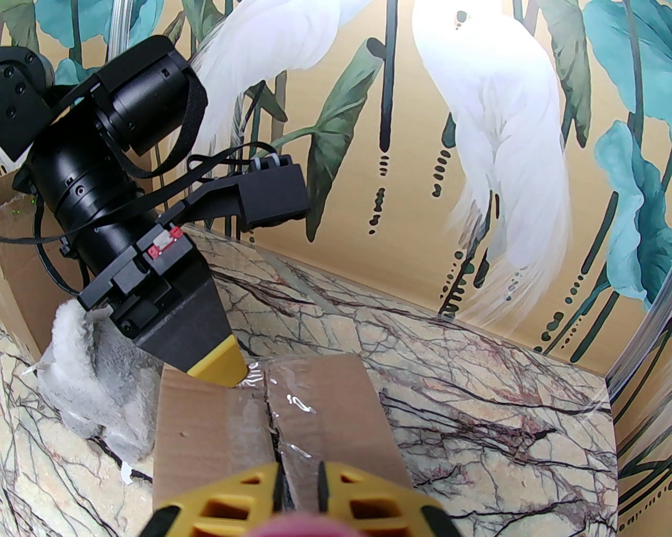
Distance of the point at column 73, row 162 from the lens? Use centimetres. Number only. 15.9
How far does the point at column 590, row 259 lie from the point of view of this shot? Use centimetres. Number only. 40.5
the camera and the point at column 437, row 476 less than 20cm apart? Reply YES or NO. NO
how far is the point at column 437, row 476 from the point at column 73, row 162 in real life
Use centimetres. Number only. 42.3
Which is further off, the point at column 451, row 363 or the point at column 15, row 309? point at column 451, row 363
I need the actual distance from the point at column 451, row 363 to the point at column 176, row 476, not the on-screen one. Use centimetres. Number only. 41.5
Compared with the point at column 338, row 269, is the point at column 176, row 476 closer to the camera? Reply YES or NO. YES
